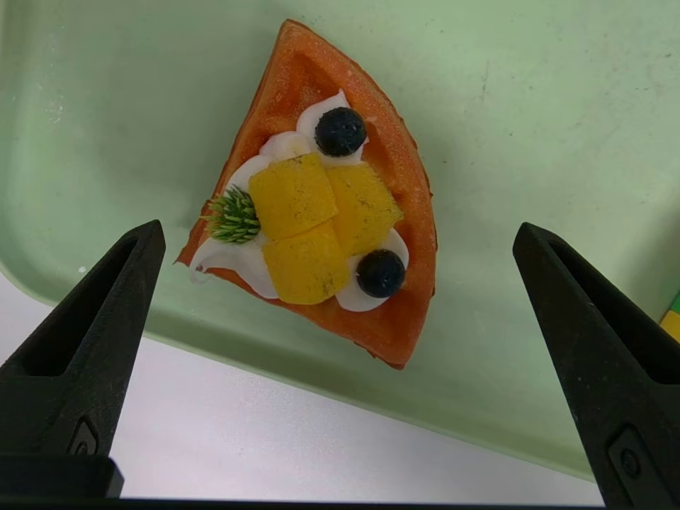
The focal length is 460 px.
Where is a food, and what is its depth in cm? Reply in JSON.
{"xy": [324, 125], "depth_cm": 11.8}
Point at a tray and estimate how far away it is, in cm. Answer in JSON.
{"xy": [569, 101], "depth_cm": 15.3}
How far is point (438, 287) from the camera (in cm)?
17.5
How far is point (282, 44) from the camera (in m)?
0.12
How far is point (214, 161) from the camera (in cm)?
16.7
